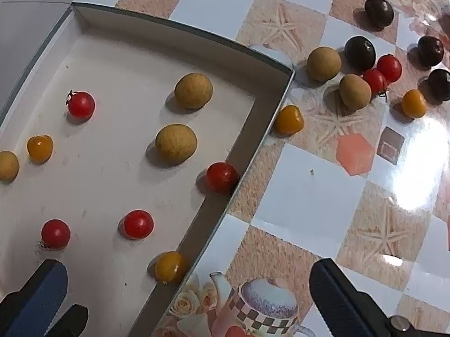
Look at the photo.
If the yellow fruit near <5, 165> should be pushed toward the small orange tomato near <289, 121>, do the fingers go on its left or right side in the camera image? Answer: left
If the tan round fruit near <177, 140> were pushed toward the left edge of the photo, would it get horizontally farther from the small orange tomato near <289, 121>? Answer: yes
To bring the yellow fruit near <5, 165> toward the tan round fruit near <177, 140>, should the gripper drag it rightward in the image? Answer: yes
